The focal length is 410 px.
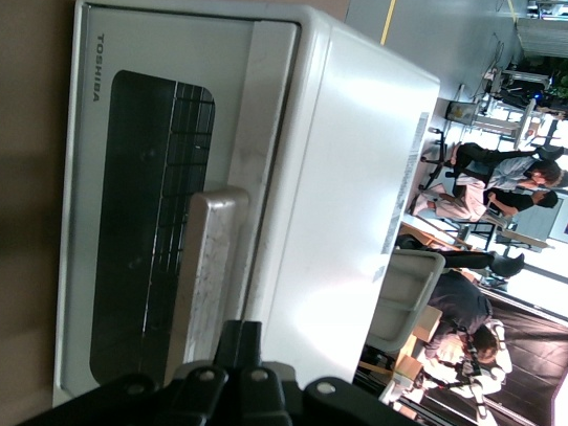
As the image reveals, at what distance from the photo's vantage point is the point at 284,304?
0.217m

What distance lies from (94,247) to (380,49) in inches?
9.16

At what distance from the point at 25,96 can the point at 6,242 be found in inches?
4.15

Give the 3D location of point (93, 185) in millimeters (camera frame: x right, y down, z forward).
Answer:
(-132, -19, 275)

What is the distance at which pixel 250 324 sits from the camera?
0.145 m

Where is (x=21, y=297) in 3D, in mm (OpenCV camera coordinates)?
(-204, 66, 309)

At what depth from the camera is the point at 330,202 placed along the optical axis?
22.3 centimetres

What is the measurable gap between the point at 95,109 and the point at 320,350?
0.224m

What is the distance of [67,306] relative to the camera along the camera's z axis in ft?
1.018

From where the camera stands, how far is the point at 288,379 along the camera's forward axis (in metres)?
0.115

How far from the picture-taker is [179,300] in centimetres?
18.0

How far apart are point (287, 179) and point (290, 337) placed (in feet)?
0.345

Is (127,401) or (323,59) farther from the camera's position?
(323,59)

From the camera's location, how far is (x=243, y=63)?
7.04 inches

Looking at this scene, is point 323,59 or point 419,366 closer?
point 323,59

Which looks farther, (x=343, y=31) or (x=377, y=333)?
(x=377, y=333)

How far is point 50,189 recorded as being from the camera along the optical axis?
299 mm
